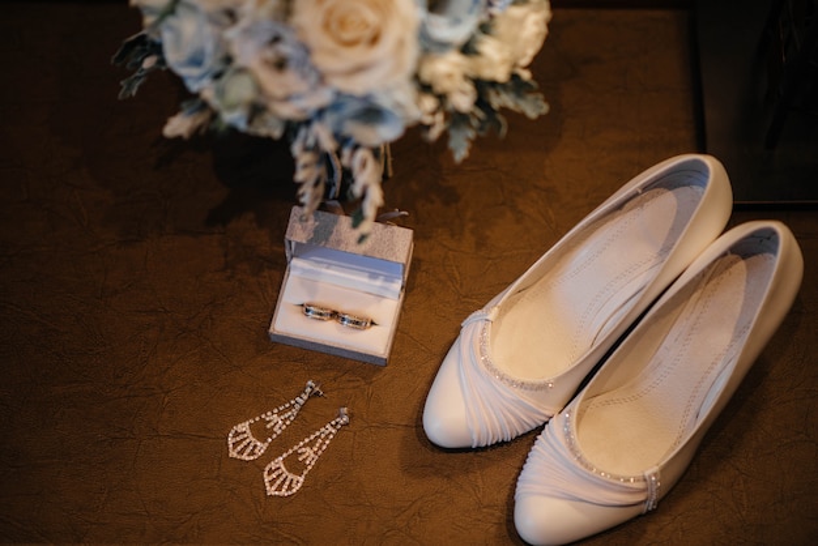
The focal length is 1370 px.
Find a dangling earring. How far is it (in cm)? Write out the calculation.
Pixel: (273, 422)
Edges: (230, 455), (318, 387)
Span in pixels = √((318 − 230)² + (455 − 387)²) = 111 px
Real span ≈ 6.6 cm
Depth = focal length × real span ÷ span in pixels = 1370 × 6.6 ÷ 111 = 81.5 cm
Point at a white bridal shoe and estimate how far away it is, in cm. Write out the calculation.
Pixel: (575, 303)
Edges: (434, 442), (719, 162)
Span in pixels = √((719 − 434)² + (442 − 162)²) = 400 px
Real span ≈ 23.6 cm
Depth = focal length × real span ÷ span in pixels = 1370 × 23.6 ÷ 400 = 80.8 cm
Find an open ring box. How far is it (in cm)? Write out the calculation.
Pixel: (341, 285)
Edges: (336, 354), (346, 216)
Span in pixels = √((346 − 336)² + (354 − 216)²) = 138 px
Real span ≈ 8.4 cm
Depth = focal length × real span ÷ span in pixels = 1370 × 8.4 ÷ 138 = 83.4 cm
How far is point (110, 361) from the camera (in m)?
0.834
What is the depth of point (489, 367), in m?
0.788
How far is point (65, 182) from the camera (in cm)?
87.9
